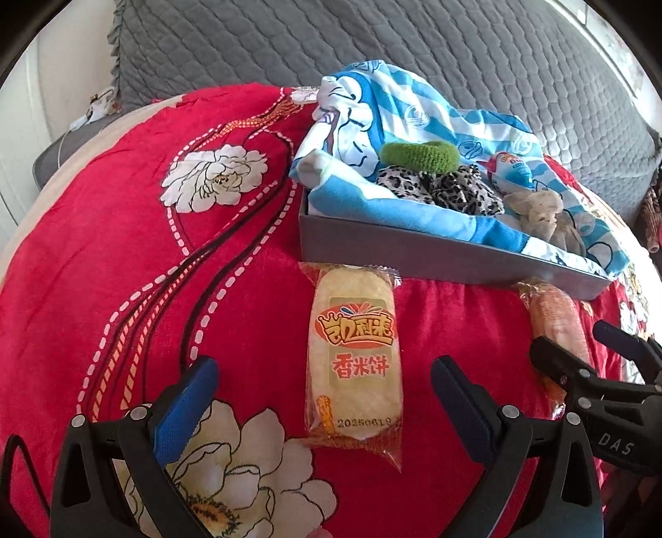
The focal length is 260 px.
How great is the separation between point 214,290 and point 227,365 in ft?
0.136

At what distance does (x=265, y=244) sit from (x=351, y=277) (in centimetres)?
6.2

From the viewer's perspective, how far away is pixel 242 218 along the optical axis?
159mm

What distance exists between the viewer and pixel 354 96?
0.222 metres

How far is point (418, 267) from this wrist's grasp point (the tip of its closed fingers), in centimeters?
7.1

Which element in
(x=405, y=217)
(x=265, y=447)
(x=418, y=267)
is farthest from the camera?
(x=418, y=267)

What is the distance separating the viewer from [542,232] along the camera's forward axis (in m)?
0.161

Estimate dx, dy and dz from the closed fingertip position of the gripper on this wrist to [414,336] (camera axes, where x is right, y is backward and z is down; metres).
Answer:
(0.048, -0.001, -0.006)

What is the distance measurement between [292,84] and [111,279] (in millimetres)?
502

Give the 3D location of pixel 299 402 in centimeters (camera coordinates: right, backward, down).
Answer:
(-1.3, -10.8, 5.4)

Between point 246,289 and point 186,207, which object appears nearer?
point 246,289

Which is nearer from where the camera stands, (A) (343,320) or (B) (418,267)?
(A) (343,320)

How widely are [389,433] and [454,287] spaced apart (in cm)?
10.5

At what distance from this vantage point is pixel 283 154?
0.663 ft

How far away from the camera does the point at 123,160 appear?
16.8 cm

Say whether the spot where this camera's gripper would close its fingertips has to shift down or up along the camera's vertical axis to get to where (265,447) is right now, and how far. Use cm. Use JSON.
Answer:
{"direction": "down", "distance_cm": 3.8}

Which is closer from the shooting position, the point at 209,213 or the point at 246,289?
the point at 246,289

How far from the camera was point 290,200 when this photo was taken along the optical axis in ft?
0.575

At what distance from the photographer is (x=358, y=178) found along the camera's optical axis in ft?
0.377

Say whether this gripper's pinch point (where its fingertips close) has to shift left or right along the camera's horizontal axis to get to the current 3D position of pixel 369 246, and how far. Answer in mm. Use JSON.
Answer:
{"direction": "right", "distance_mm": 22}

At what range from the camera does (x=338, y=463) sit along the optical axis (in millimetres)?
93

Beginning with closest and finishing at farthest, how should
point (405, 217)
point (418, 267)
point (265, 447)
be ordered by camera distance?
point (265, 447) → point (405, 217) → point (418, 267)

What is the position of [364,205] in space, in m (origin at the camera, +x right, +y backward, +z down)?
(0.017, -0.110, -0.035)

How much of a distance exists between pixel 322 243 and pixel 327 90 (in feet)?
0.596

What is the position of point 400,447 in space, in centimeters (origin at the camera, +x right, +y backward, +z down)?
(3.2, -9.1, 7.1)

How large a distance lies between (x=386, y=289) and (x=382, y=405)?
54 mm

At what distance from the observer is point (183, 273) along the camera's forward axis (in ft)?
0.421
